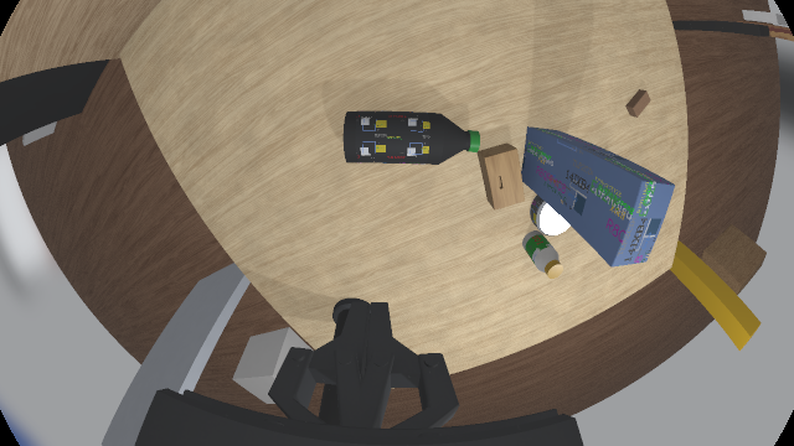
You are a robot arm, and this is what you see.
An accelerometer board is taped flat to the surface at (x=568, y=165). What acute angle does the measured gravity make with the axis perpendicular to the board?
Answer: 90 degrees
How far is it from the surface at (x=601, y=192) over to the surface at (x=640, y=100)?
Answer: 312 mm
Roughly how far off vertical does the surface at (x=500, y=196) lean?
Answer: 90 degrees
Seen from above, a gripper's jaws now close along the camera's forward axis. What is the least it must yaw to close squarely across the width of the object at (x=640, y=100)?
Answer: 49 degrees
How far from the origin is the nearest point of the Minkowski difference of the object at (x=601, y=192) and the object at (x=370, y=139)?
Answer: 92 mm
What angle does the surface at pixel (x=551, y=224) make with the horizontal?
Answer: 0 degrees
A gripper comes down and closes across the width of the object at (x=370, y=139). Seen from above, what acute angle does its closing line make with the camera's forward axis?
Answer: 1 degree
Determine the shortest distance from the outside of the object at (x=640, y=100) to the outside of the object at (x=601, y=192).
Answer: 167 mm
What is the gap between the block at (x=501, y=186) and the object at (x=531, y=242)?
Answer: 91 mm
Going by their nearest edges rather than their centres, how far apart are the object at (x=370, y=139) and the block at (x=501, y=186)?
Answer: 14 mm
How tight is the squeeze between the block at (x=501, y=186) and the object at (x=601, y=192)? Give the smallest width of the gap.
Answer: 11 mm
